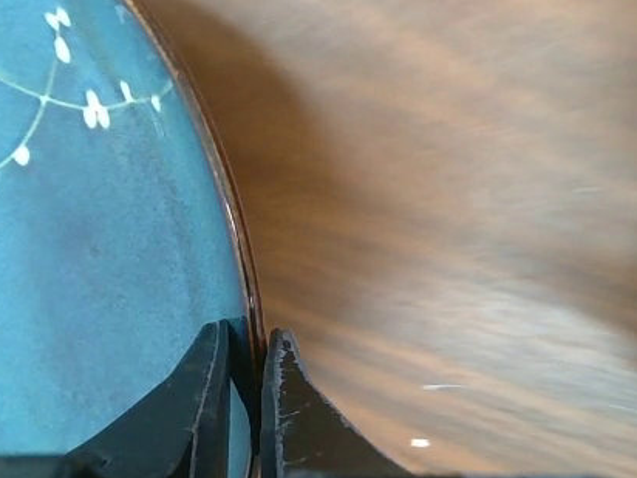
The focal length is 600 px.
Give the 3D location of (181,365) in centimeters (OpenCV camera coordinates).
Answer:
(-2.6, 2.4, 11.3)

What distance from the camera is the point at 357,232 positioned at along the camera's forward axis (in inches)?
9.04

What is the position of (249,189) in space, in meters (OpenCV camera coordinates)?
(-0.027, -0.019, 0.232)

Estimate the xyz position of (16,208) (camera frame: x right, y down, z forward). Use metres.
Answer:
(-0.096, -0.010, 0.185)

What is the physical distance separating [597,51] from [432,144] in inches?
2.38

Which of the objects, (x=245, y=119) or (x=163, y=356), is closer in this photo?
(x=163, y=356)

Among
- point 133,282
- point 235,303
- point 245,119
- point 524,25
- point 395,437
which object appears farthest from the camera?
point 245,119

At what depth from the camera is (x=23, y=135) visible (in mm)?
173

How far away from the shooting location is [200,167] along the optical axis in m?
0.143

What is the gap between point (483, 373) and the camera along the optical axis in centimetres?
23.6

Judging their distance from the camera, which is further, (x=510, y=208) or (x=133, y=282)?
(x=510, y=208)

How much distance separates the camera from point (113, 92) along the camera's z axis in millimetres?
152

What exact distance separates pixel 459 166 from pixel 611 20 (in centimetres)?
6.6

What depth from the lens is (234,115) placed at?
0.226 m

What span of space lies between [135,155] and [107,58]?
0.99 inches

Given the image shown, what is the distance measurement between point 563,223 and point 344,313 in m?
0.087

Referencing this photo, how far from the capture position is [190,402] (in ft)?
0.308

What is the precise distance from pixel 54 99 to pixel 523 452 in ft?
0.696

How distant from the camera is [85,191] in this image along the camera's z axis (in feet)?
0.557

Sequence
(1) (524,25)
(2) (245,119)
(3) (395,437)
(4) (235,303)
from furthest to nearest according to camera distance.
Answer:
(2) (245,119), (1) (524,25), (4) (235,303), (3) (395,437)

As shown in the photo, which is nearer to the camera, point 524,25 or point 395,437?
point 395,437

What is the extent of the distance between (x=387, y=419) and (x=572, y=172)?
0.389 ft

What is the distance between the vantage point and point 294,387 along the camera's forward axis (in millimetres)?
101
